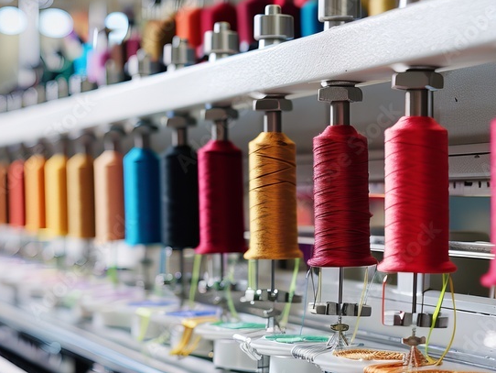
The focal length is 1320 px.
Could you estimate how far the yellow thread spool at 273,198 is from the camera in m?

Approximately 1.038 meters.

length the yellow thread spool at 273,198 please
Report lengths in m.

About 0.100 meters.

